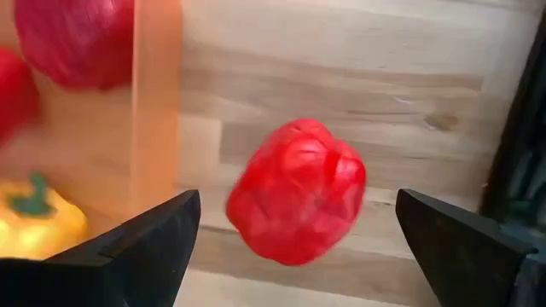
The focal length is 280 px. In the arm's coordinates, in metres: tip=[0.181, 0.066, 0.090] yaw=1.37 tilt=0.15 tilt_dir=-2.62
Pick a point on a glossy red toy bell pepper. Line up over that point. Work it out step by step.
Glossy red toy bell pepper: pixel (297, 191)
Going straight down, the gripper lands at: (305, 175)
Offset right in the picture ≈ -0.004 m
Offset up in the picture ≈ -0.008 m
Picture right, in the arm's axes = (cos(yaw), sin(yaw)) = (cos(1.37), sin(1.37)) = (0.199, 0.980)
Picture up, in the arm's axes = (-sin(yaw), cos(yaw)) = (-0.980, 0.199)
Move = offset right × picture right + offset up × picture up = -0.004 × (0.199, 0.980) + (-0.008) × (-0.980, 0.199) = (0.007, -0.006) m
Goal = tip + move = (0.181, 0.066) + (0.007, -0.006) = (0.188, 0.060) m
Distance to move = √(0.007² + (-0.006)²) = 0.009 m
Lined up before moving (within 0.02 m)? 0.009 < 0.02, so yes
